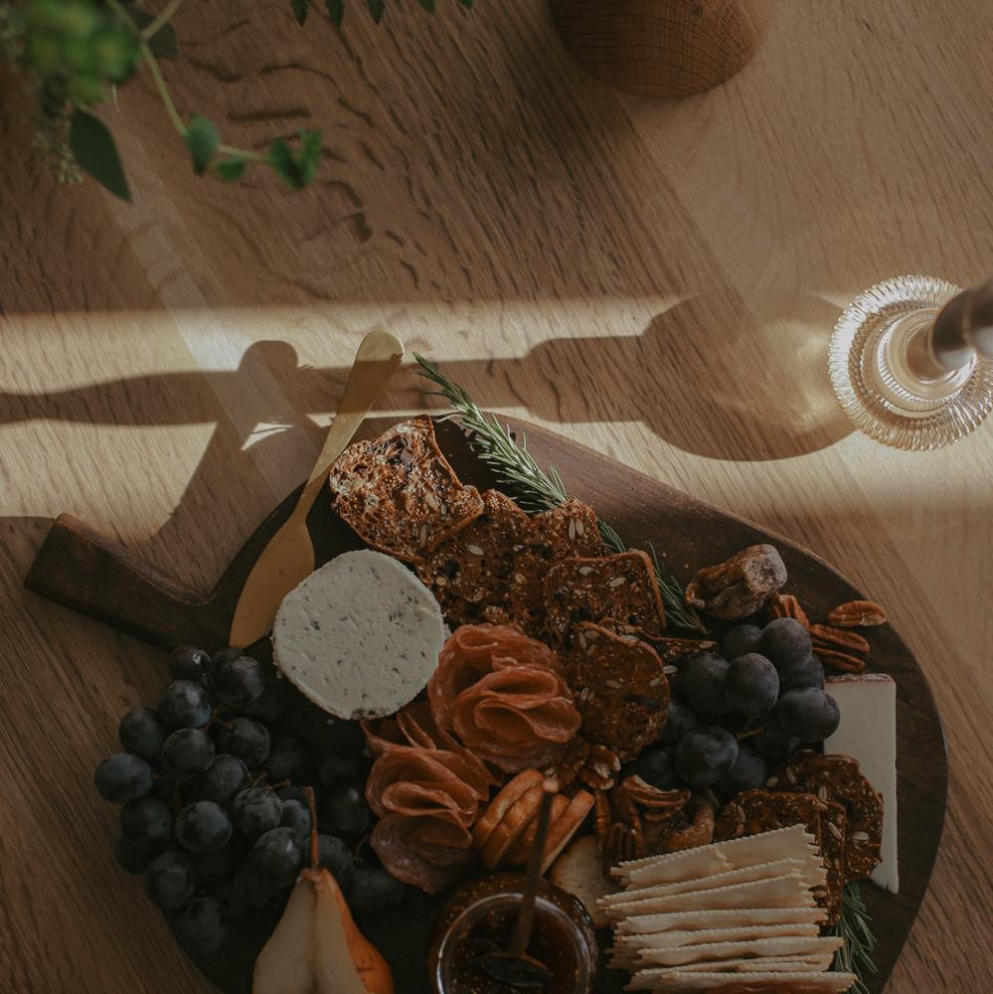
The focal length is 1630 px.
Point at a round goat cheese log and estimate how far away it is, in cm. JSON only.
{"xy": [360, 635], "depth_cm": 59.6}
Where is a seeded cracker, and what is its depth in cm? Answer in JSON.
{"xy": [402, 492], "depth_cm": 61.3}
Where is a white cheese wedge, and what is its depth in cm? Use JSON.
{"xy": [872, 750], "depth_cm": 60.8}
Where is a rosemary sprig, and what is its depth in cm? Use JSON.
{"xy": [537, 480], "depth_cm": 61.8}
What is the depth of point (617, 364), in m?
0.653
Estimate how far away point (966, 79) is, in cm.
67.8
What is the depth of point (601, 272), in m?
0.658
